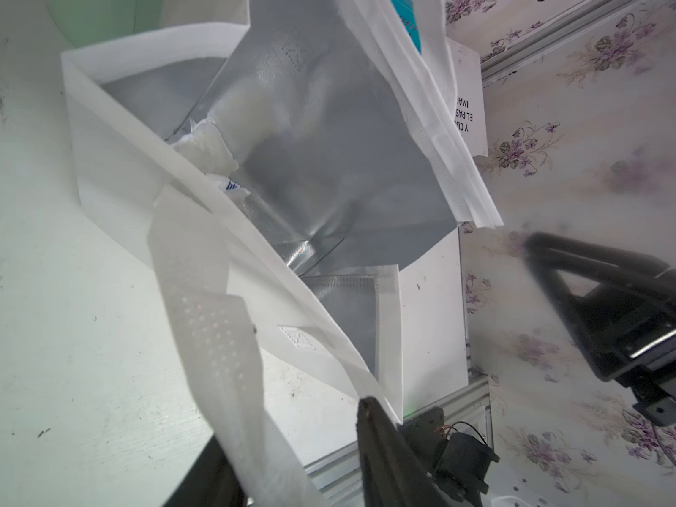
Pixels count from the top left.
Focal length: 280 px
How far off is point (x=64, y=352) from whoever took this picture (cm)?
Answer: 26.3
Say the depth of point (x=21, y=369). (Unit: cm)
Answer: 24.2
Tell me if point (x=555, y=52) is nearer to the camera than 110 cm. Answer yes or no.
Answer: Yes
Say the depth of point (x=492, y=313). (Unit: cm)
Answer: 79.6
What's the distance to point (x=72, y=345) from the camera position (cm)?
Answer: 26.7
How much is the distance from point (x=21, y=369) to point (x=492, y=313) (cm)?
Answer: 89.5
Nearer to camera: point (x=644, y=402), or point (x=79, y=227)?
Answer: point (x=644, y=402)
